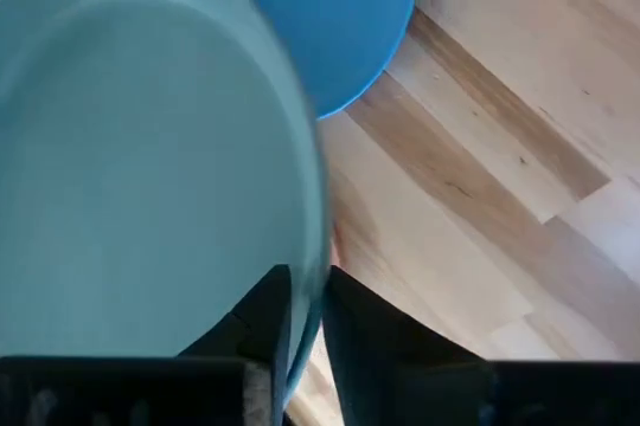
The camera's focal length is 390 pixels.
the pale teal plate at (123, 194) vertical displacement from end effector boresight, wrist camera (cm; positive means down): -1.2
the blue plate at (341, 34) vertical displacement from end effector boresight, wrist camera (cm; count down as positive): -8.6
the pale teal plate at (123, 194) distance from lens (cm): 15.2
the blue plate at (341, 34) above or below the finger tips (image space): above
